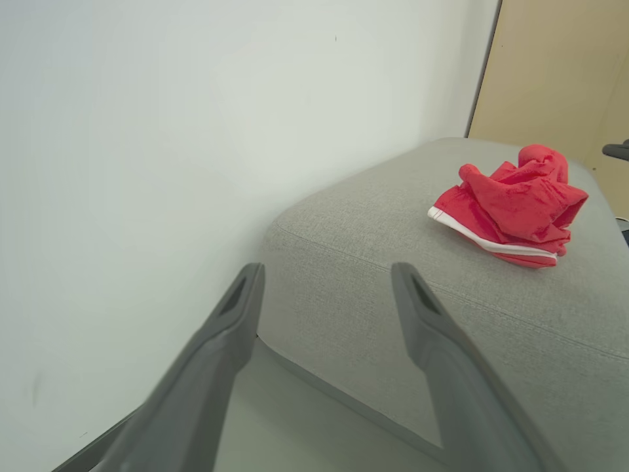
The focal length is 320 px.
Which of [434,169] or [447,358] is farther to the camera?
[434,169]

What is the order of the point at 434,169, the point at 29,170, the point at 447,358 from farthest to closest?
the point at 434,169, the point at 29,170, the point at 447,358

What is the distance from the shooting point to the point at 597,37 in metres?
1.148

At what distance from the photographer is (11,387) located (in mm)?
347

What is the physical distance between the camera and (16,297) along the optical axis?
32.5cm

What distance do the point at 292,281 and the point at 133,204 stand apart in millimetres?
221

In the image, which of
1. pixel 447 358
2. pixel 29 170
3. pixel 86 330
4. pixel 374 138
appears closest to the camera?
pixel 447 358

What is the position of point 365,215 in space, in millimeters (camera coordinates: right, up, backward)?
(75, 29, -457)

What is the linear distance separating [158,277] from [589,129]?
173.9cm

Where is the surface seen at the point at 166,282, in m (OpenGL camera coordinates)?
(-0.211, -0.068, -0.469)

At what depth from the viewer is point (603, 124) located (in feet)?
4.151

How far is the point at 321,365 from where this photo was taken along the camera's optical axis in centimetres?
46.8

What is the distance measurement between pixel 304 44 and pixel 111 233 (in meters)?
0.407

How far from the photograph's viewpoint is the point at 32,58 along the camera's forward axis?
0.272 m

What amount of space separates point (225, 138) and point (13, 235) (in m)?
0.263

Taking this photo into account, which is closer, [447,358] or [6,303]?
[447,358]

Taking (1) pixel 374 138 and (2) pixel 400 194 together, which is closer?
(2) pixel 400 194

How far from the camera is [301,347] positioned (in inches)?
18.87

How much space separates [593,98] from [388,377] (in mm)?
1588

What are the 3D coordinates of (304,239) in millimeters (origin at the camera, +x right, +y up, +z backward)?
(-12, -6, -446)

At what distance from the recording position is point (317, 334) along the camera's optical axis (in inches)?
17.71

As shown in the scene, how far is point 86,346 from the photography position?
15.87 inches
